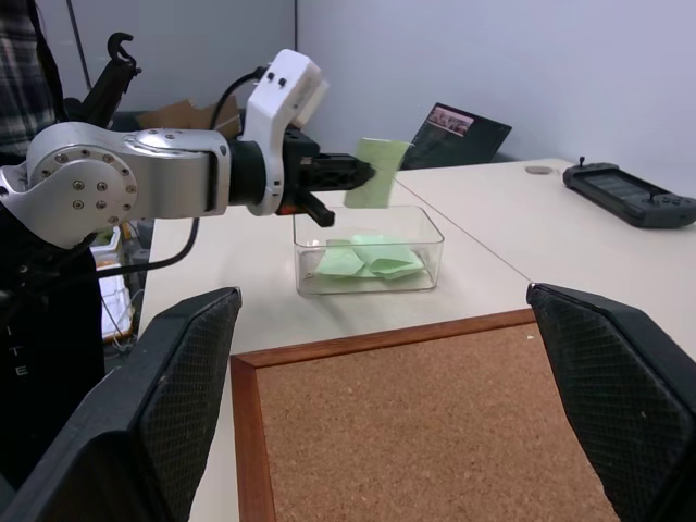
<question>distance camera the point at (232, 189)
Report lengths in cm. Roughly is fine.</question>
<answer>31cm.</answer>
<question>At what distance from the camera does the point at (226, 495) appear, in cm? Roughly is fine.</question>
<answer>23cm.</answer>
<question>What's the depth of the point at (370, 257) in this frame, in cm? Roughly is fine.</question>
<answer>44cm.</answer>
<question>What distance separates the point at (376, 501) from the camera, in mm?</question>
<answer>229mm.</answer>
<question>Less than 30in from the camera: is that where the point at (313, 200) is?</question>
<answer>Yes.</answer>
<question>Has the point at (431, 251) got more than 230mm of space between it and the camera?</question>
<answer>Yes.</answer>
